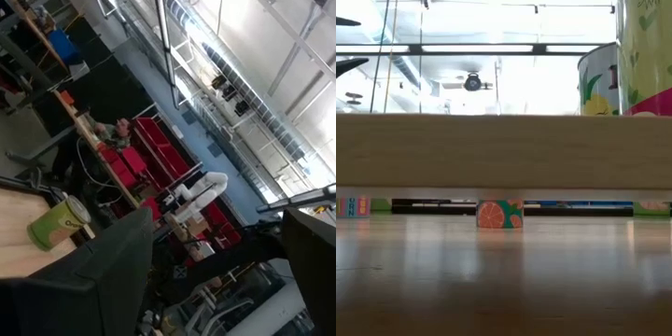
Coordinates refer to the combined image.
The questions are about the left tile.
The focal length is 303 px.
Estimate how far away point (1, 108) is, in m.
3.890
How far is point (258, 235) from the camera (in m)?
0.660
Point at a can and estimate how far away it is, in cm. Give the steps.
Pixel: (61, 222)
Edge pixels: (49, 210), (68, 237)
Apparent size = sqrt((68 - 49)^2 + (237 - 210)^2) = 33 px
True size: about 6.5 cm
Depth = focal length * true size / apparent size = 303 * 6.5 / 33 = 59.7 cm
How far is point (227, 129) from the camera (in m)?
4.957
